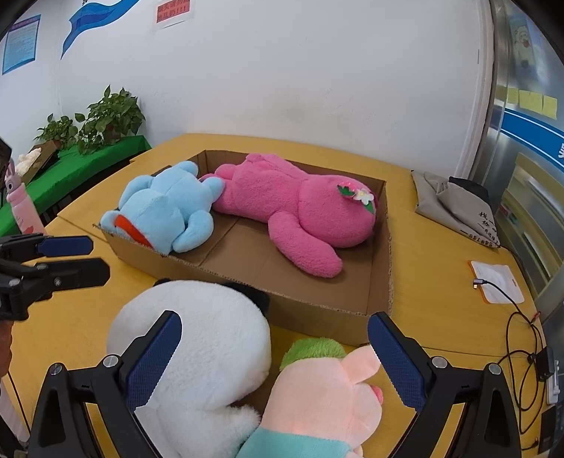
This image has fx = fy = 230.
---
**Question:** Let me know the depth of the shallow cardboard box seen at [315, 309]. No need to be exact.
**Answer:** Approximately 22 cm.

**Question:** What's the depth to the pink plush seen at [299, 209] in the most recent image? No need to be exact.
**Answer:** Approximately 39 cm.

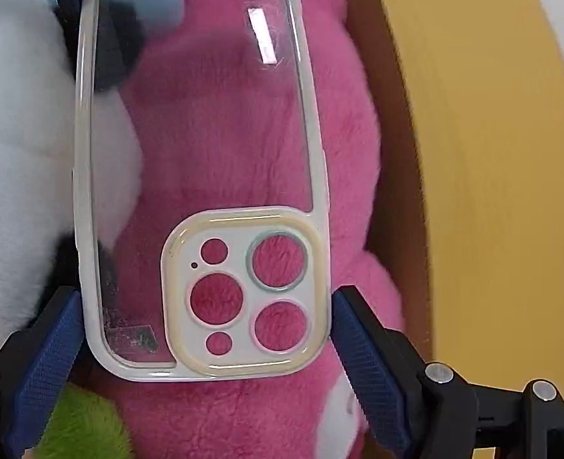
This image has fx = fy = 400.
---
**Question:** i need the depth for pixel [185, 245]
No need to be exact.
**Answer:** Approximately 13 cm.

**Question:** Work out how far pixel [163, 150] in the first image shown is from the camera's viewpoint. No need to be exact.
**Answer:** Approximately 86 cm.

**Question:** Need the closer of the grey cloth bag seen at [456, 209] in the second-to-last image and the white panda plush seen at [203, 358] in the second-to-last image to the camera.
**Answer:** The white panda plush.

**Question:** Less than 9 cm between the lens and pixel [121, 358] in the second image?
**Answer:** Nope.

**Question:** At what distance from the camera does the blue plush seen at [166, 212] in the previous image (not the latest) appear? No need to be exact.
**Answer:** Approximately 33 cm.

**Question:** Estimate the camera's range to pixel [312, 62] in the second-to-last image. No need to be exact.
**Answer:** Approximately 71 cm.

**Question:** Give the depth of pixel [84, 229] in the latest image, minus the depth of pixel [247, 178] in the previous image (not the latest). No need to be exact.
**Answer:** -29 cm.

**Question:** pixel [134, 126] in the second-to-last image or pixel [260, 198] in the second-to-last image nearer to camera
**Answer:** Pixel [260, 198] in the second-to-last image.

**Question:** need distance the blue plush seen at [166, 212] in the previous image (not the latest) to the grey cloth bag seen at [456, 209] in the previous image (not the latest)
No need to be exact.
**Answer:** Approximately 68 cm.

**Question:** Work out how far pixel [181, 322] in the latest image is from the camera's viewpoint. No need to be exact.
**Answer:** Approximately 13 cm.

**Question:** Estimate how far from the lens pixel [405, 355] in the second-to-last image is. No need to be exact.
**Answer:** Approximately 7 cm.

